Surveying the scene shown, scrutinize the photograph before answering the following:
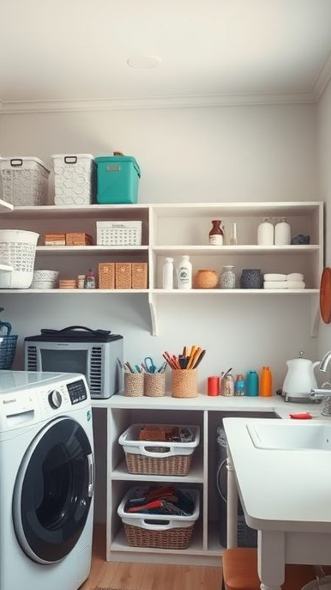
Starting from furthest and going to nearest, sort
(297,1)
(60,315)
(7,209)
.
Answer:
(60,315)
(7,209)
(297,1)

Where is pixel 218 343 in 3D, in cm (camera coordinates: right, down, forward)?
(31, 29, 335)

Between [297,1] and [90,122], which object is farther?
[90,122]

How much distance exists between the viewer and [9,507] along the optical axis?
2059 millimetres

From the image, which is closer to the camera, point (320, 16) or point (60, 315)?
point (320, 16)

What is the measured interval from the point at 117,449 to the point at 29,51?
82.2 inches

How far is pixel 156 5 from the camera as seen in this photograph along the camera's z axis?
8.00ft

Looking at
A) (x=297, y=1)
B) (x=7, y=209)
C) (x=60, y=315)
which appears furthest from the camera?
(x=60, y=315)

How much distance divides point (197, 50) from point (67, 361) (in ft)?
5.53

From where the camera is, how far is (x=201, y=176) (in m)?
3.40

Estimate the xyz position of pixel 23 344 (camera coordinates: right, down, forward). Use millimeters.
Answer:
(-874, 308, 3450)

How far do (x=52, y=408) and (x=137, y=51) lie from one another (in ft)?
5.77

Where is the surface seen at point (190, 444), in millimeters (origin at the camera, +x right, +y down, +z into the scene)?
(131, 773, 2870)

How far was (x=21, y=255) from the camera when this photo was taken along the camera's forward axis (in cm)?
297

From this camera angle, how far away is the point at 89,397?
2.68 meters

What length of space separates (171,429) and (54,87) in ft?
6.68

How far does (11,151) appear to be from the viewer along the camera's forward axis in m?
3.53

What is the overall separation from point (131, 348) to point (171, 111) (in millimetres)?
1420

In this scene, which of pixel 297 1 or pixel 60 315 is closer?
pixel 297 1

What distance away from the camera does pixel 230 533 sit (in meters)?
2.16

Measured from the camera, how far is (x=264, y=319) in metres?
3.33

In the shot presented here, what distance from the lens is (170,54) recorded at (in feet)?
9.43

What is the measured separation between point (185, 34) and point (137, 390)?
5.73 ft
